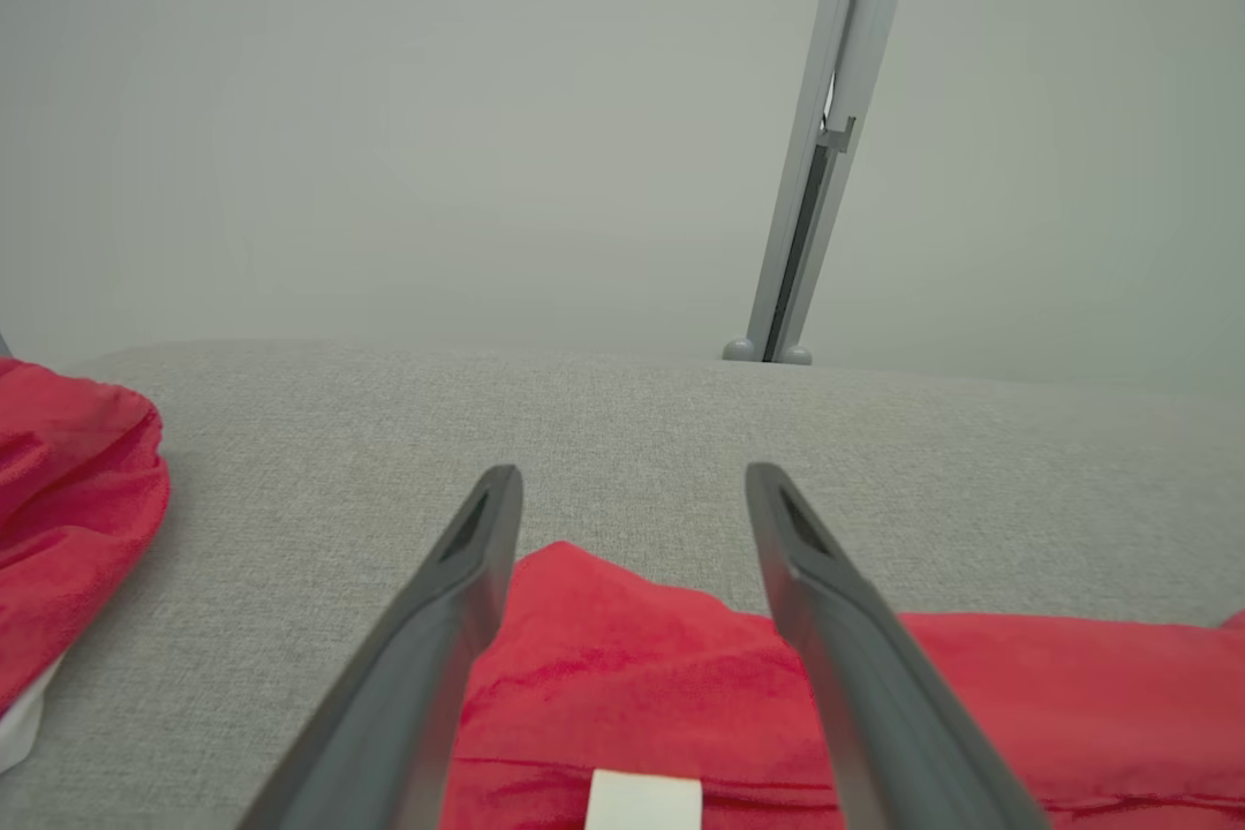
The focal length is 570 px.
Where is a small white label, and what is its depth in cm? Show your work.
Pixel: (625, 799)
Opposite edges: (589, 799), (701, 799)
Span in the image = 701 - 589 = 112 px
Real span ≈ 2.6 cm
Depth = focal length * real span / span in the image = 570 * 2.6 / 112 = 13.2 cm
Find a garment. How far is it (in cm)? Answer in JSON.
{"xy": [1183, 727], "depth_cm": 16.3}
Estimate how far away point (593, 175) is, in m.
0.607
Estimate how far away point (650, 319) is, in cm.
70.7
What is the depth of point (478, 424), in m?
0.296
